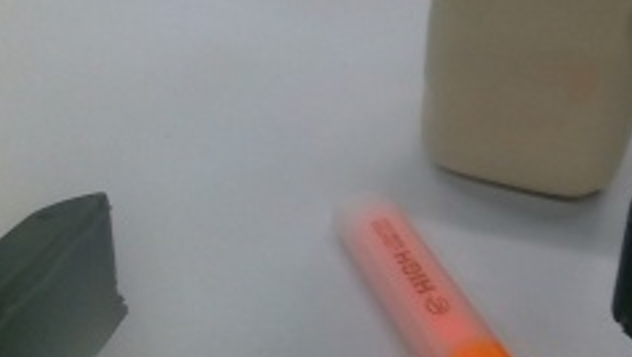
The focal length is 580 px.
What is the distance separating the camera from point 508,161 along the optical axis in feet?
0.755

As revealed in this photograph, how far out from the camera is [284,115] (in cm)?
30.1

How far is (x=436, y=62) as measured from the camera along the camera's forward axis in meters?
0.222

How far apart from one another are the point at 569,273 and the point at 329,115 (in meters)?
0.140

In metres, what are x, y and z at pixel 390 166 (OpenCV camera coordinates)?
(0.034, -0.005, 0.265)

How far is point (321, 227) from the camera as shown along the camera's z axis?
235 mm

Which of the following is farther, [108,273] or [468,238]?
[468,238]

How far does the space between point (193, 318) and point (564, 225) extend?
14.8 centimetres

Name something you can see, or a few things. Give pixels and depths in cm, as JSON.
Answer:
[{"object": "cream square cup", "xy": [553, 27], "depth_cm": 19.2}]

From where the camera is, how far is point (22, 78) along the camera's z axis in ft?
1.131

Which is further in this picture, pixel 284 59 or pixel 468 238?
pixel 284 59

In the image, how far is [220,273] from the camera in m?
0.218

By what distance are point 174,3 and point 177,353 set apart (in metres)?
0.303

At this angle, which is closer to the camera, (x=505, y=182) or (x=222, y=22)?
(x=505, y=182)

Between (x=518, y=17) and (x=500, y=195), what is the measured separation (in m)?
0.081

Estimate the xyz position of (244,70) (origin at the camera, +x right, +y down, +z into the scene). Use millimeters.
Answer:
(-42, -63, 340)

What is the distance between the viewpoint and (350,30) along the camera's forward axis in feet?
1.239

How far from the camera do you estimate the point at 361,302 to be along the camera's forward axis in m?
0.205
